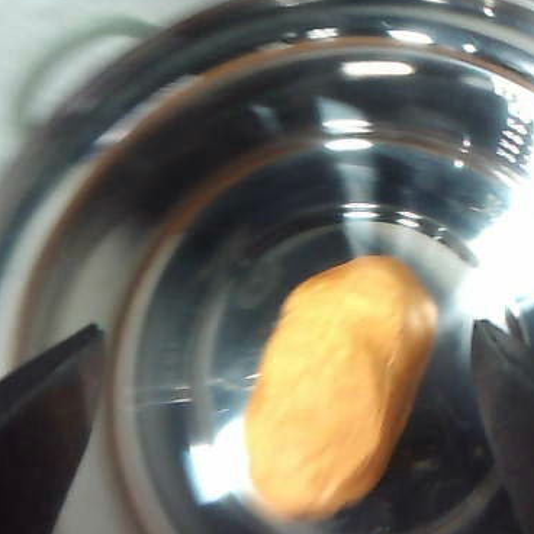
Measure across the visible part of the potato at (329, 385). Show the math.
Real size ≈ 4.9 cm
Edge pixels: (262, 363), (409, 412)
Size in pixels = √((409 - 262)² + (412 - 363)²) = 155 px
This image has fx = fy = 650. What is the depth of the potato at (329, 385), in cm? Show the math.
Depth = focal length × real size / size in pixels = 650 × 4.9 / 155 = 20.5 cm
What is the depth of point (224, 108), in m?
0.233
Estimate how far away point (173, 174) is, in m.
0.250
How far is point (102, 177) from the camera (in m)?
0.229
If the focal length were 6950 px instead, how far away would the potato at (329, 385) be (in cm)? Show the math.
Depth = focal length × real size / size in pixels = 6950 × 4.9 / 155 = 219.7 cm
